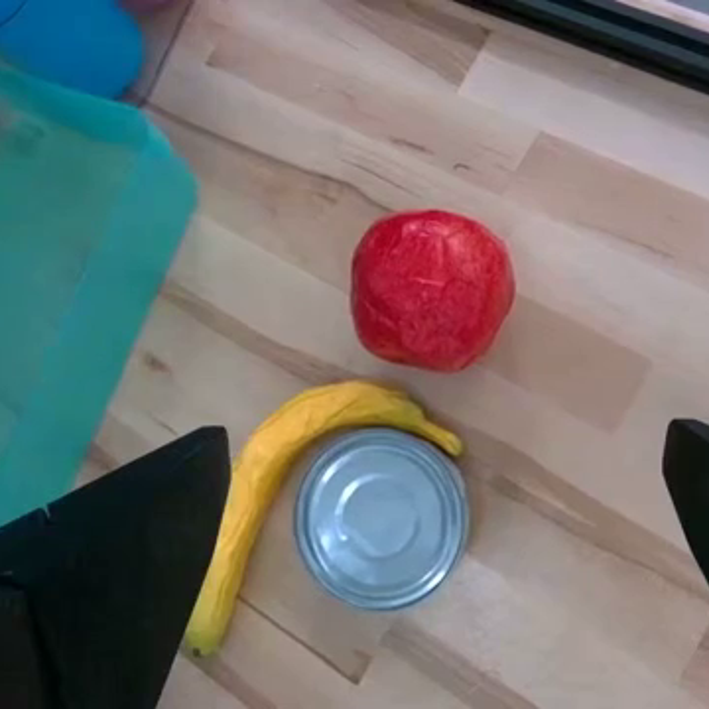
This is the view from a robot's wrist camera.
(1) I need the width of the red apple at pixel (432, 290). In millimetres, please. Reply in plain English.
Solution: In reality, the red apple at pixel (432, 290) is 74 millimetres wide.
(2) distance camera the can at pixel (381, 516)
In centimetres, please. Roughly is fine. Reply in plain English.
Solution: From where the picture was taken, the can at pixel (381, 516) is about 31 centimetres away.
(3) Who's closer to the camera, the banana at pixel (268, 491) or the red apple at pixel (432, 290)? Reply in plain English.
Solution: For the banana at pixel (268, 491) versus the red apple at pixel (432, 290), closer to the camera is the red apple.
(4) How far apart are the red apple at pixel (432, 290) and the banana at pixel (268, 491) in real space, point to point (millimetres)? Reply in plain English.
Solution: The 3D distance between the red apple at pixel (432, 290) and the banana at pixel (268, 491) comes to 138 millimetres.
